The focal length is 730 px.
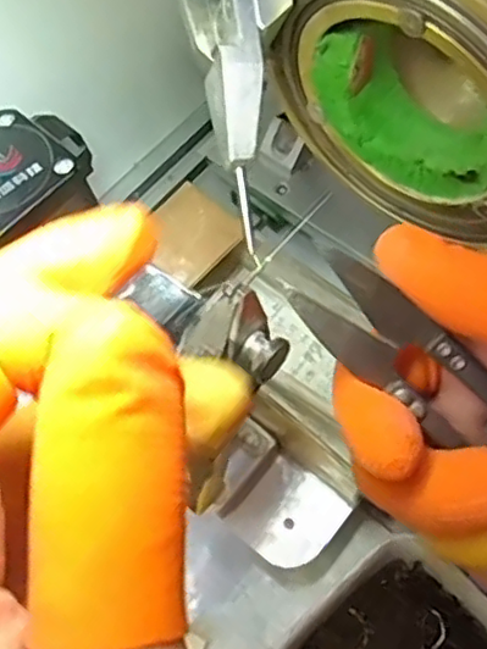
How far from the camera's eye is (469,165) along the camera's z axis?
19.0 centimetres

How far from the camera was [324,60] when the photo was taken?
19.1 cm

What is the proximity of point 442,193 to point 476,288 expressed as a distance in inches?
2.31

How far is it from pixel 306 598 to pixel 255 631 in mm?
22

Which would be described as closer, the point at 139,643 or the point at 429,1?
the point at 139,643

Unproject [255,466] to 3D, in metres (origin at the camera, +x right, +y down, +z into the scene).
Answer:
(0.005, 0.051, 0.271)

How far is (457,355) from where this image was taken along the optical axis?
0.17m

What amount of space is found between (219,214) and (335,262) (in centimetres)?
13.2

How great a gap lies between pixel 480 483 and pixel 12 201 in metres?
0.16

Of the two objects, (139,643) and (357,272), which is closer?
(139,643)

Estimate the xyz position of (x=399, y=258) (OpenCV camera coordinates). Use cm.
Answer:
(3.4, -1.5, 15.7)

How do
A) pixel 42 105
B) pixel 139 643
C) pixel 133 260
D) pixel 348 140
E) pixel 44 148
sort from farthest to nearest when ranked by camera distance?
pixel 42 105 → pixel 44 148 → pixel 348 140 → pixel 133 260 → pixel 139 643

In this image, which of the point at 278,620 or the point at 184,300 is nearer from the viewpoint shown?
the point at 184,300

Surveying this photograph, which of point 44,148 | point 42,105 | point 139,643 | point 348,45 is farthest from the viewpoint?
point 42,105

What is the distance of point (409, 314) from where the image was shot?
0.16 m

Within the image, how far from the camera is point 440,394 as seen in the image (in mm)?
180

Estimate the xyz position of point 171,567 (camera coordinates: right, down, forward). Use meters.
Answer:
(-0.009, 0.031, 0.098)

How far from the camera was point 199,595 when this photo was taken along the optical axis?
11.04 inches

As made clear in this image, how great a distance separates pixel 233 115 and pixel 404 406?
0.08 meters

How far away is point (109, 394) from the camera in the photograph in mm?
101

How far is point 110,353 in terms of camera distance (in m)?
0.10

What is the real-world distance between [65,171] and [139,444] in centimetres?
15.7

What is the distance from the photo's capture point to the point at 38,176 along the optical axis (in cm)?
23.6
